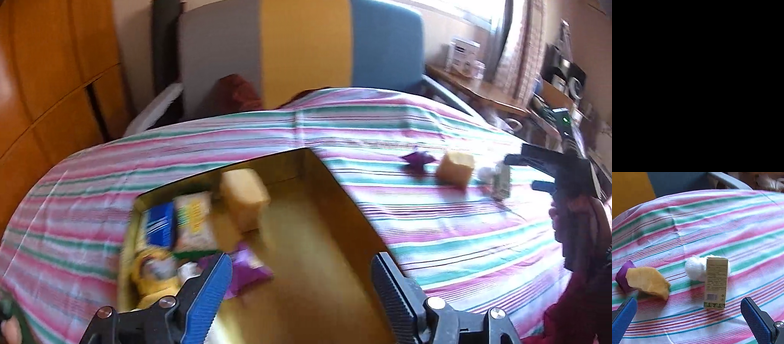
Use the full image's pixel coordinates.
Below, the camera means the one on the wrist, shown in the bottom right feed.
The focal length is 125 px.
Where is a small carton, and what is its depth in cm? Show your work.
Position in the image: (715, 283)
Opposite edges: (704, 282), (727, 283)
Apparent size = √((727 - 704)² + (283 - 282)²) = 23 px
Physical size ≈ 3.1 cm
Distance from the camera = focal length · physical size / apparent size = 125 · 3.1 / 23 = 16.8 cm
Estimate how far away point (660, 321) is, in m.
0.19
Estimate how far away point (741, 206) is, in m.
0.32
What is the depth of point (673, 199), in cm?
34.3
